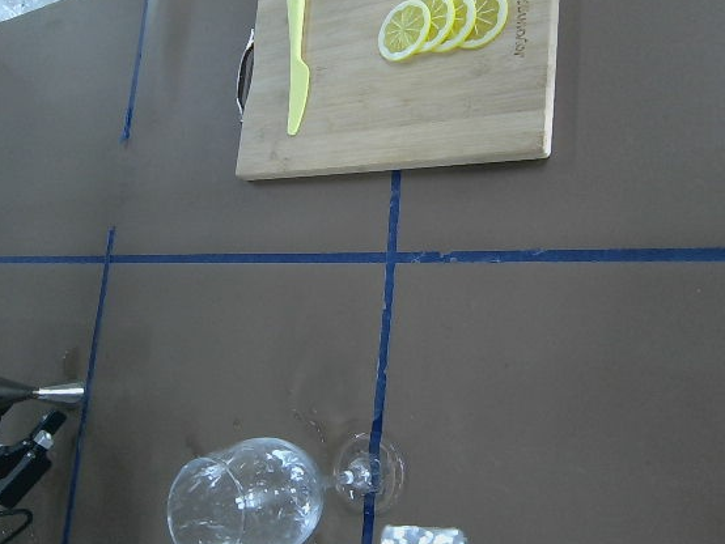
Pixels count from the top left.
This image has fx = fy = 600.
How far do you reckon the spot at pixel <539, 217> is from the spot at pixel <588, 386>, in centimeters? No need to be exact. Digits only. 14
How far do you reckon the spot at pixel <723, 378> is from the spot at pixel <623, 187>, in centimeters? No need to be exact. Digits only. 15
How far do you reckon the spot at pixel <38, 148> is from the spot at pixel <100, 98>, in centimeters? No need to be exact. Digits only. 14
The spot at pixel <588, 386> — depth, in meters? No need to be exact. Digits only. 0.45
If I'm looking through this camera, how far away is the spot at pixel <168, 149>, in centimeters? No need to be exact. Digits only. 74
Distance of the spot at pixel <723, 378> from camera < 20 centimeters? no
